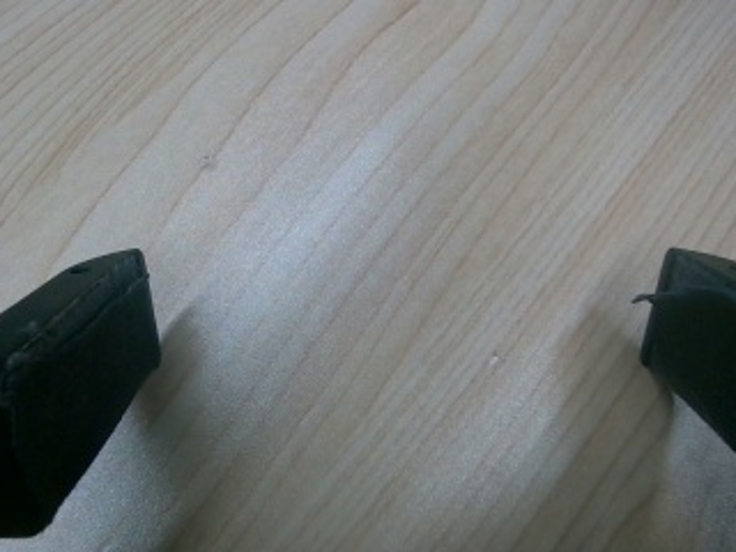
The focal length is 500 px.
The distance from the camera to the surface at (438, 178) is 111 millimeters.
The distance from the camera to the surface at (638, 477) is 87 millimeters.
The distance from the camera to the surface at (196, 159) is 112 millimeters.
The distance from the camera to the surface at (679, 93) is 122 millimeters.
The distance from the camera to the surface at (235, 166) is 112 millimeters.
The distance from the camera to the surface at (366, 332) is 97 millimeters.
